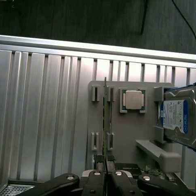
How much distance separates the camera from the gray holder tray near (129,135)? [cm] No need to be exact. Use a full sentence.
Seen from the camera, the gray holder tray near (129,135) lies at a depth of 38 centimetres.

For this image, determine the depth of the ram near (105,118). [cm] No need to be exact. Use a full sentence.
The image puts the ram near (105,118) at a depth of 38 centimetres.

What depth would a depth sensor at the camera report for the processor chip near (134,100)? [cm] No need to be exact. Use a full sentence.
The processor chip near (134,100) is at a depth of 38 centimetres.

